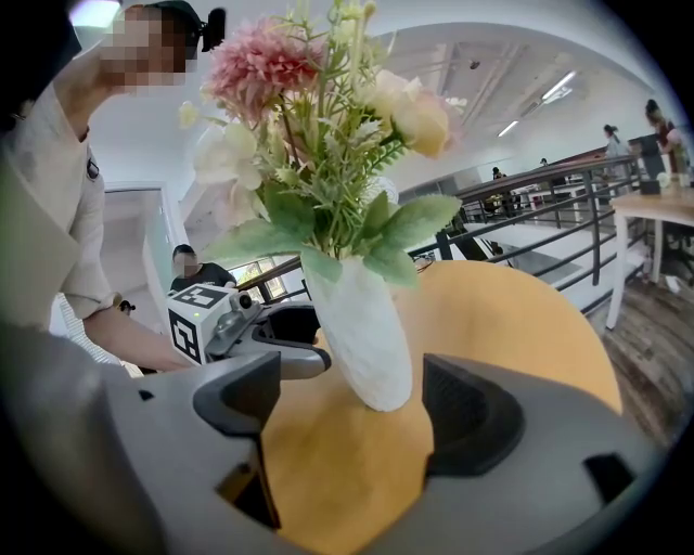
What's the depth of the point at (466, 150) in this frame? about 380.0 centimetres
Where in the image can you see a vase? (367, 324)
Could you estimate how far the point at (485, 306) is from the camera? about 24.7 centimetres
